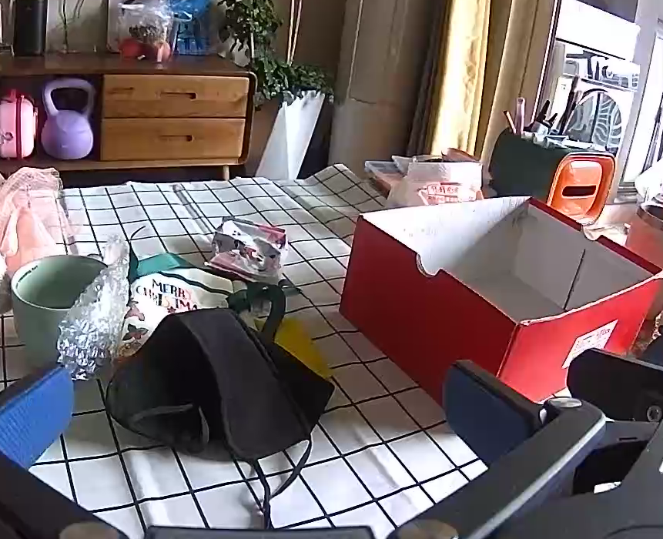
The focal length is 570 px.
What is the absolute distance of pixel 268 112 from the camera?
1.99m

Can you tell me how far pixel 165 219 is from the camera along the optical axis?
72.2 cm

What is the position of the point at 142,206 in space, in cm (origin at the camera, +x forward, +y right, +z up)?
(74.1, -25.3, 8.3)

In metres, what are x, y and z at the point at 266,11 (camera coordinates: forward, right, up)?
(1.951, -0.221, 0.937)

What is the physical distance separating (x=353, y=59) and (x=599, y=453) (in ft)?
7.05

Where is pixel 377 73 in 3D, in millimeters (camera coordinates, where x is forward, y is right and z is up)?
(2047, 181, 718)

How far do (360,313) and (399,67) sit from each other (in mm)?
1669

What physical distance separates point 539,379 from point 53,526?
47.1cm

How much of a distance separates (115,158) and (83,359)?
1566mm

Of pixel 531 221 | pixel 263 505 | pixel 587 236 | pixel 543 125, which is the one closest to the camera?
pixel 263 505

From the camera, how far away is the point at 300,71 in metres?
1.97

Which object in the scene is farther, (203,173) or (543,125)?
(203,173)

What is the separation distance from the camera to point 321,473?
1.304ft

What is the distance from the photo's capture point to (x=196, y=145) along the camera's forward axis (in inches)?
75.19

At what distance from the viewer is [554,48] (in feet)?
6.50

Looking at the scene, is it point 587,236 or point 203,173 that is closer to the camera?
point 587,236

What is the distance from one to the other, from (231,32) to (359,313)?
5.465ft

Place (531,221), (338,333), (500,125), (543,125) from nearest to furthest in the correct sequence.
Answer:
1. (338,333)
2. (531,221)
3. (543,125)
4. (500,125)

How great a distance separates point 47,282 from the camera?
44.8 cm

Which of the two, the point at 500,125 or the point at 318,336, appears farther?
the point at 500,125

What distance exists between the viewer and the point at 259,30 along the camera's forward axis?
76.62 inches

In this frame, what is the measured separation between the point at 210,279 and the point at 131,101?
139.3 centimetres

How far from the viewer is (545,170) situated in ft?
2.76
